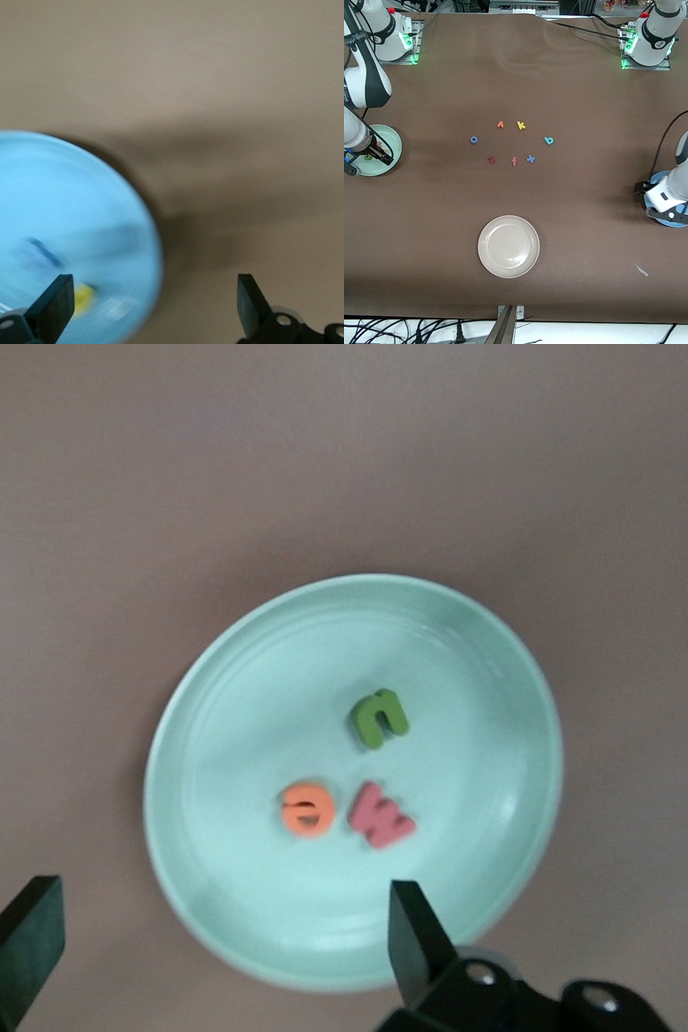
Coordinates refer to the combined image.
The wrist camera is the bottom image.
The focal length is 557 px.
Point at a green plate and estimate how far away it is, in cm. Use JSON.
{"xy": [234, 703], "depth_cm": 25.4}
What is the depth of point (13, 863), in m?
0.257
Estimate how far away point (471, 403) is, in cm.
25.7
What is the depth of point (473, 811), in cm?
28.8
